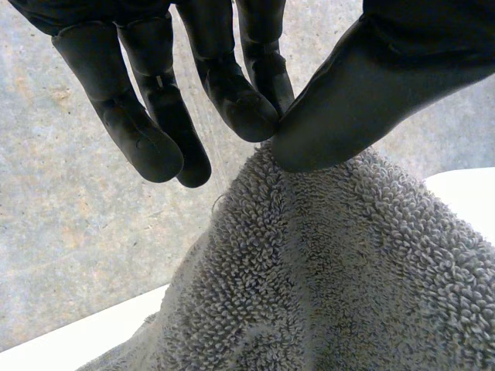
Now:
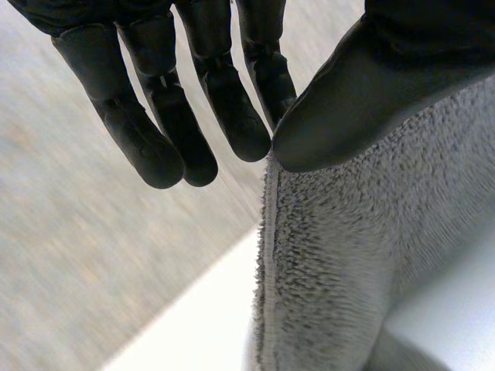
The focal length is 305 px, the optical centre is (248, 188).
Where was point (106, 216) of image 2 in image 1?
[106, 192]
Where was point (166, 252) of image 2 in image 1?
[146, 245]
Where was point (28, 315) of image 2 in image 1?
[0, 255]
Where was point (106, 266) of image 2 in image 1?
[87, 237]
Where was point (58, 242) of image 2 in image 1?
[55, 199]
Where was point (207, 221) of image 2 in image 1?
[194, 231]
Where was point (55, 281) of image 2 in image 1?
[37, 233]
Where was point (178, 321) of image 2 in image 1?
[131, 312]
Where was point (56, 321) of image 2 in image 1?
[22, 271]
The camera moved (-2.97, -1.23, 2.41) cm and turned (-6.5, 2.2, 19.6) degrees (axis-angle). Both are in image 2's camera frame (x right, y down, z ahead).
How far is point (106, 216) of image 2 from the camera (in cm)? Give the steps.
Same point in image 1: (106, 192)
Lens distortion: small
Corrected for the turn = (106, 192) rotated by (6.5, -2.2, -19.6) degrees = (96, 208)
Disparity in x = 96 - 106 = -10 px
Pixels from centre = 96 - 248 = -152 px
Depth = (focal length * move right - pixels from centre * move ahead) / disparity = (305 * (-2.97) - (-152) * 2.41) / (-10) = (-905.85 - (-366.32)) / (-10) = -539.53 / (-10) = 54.0 cm
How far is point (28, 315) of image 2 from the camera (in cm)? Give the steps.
Same point in image 1: (0, 255)
Lens distortion: small
Corrected for the turn = (0, 255) rotated by (6.5, -2.2, -19.6) degrees = (20, 302)
Disparity in y = 302 - 315 = -13 px
Pixels from centre = 302 - 188 = 114 px
Depth = (focal length * move down - pixels from centre * move ahead) / disparity = (305 * (-1.23) - 114 * 2.41) / (-13) = (-375.15 - 274.74) / (-13) = -649.89 / (-13) = 50.0 cm
